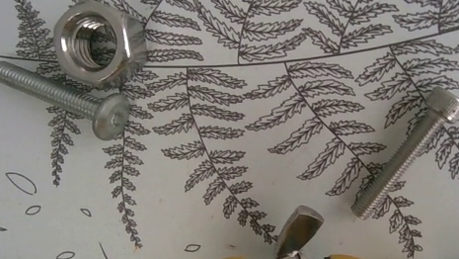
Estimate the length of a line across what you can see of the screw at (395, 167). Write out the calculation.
True size: about 3.5 cm
Edge pixels: (357, 215), (454, 95)
Apparent size = sqrt((454 - 357)^2 + (215 - 95)^2) = 154 px
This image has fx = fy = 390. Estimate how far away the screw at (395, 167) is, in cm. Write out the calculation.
Distance from the camera = focal length * true size / apparent size = 390 * 3.5 / 154 = 8.9 cm
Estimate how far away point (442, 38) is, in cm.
8.9
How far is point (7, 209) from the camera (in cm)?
10.8
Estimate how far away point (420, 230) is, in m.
0.095
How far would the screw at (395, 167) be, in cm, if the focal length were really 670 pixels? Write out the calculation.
Distance from the camera = focal length * true size / apparent size = 670 * 3.5 / 154 = 15.2 cm
